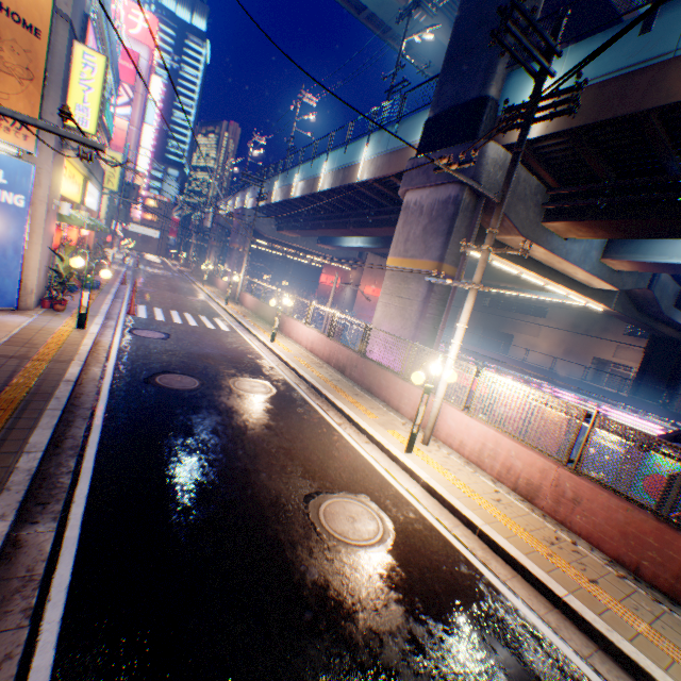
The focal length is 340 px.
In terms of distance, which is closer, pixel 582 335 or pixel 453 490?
pixel 453 490

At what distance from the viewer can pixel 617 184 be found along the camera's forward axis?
11.3 meters

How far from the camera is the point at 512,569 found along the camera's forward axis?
17.1 ft

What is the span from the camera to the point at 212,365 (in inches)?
440

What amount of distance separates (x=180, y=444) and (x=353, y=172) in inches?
722

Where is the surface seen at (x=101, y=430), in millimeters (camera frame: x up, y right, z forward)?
(-1591, -4226, 6023)

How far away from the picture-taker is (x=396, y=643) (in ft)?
12.0

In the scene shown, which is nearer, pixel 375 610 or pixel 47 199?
pixel 375 610

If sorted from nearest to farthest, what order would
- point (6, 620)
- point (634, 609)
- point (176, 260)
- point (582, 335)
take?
point (6, 620) < point (634, 609) < point (582, 335) < point (176, 260)

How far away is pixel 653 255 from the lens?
582 inches

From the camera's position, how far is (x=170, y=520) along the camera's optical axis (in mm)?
4457

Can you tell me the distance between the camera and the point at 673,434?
1425 centimetres

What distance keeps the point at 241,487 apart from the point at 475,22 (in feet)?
55.9

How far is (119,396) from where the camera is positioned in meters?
7.43

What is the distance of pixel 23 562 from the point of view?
344cm

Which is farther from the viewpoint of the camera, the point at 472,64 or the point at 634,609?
the point at 472,64

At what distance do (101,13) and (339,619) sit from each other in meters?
21.2

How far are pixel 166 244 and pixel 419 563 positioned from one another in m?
86.4

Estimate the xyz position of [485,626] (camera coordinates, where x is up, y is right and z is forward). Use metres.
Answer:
(-3.47, 1.77, 4.14)

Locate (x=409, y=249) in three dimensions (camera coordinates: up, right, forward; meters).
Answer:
(3.66, 2.76, 13.70)

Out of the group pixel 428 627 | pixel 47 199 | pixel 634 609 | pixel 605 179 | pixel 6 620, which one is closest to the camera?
pixel 6 620

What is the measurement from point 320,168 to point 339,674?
2558 cm

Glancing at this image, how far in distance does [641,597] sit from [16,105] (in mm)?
17185
